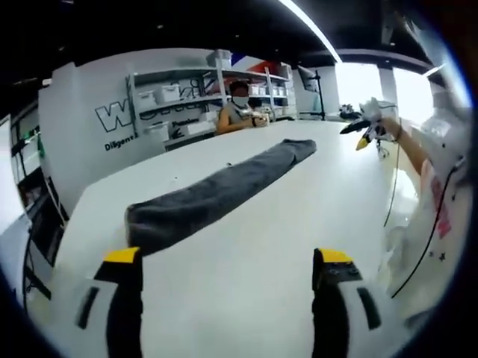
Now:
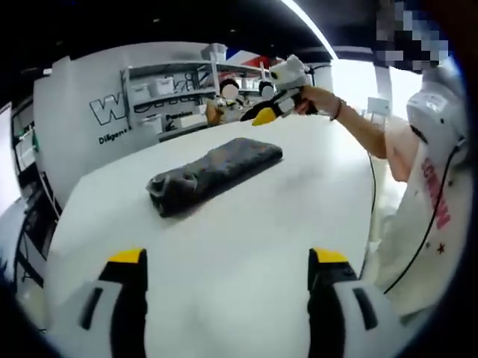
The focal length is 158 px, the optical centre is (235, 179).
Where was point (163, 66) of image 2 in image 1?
[168, 73]
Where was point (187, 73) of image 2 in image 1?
[192, 80]
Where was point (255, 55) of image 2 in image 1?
[260, 61]
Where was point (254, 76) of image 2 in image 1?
[259, 82]
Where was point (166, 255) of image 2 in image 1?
[176, 278]
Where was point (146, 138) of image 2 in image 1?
[152, 145]
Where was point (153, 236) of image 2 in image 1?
[162, 257]
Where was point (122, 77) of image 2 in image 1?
[128, 84]
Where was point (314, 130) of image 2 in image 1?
[322, 138]
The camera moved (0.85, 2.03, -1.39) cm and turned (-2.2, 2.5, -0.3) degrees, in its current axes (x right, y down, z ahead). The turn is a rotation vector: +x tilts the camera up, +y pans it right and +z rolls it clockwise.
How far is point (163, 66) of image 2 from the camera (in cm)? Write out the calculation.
Same point in image 1: (168, 73)
Lens distortion: too large to triangulate
Depth: about 199.8 cm
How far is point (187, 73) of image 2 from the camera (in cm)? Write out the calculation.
Same point in image 1: (192, 80)
Lens distortion: too large to triangulate
Depth: about 291.0 cm
